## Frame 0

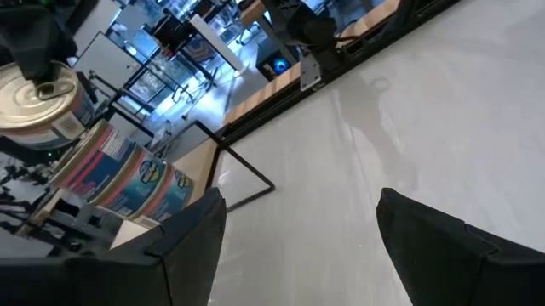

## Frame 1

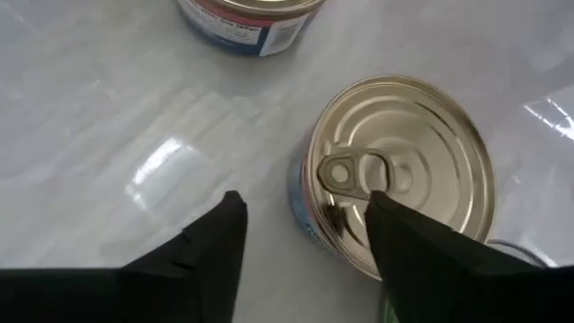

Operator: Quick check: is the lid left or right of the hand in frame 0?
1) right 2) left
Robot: 2
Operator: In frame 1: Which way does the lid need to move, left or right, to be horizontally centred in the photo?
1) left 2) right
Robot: 1
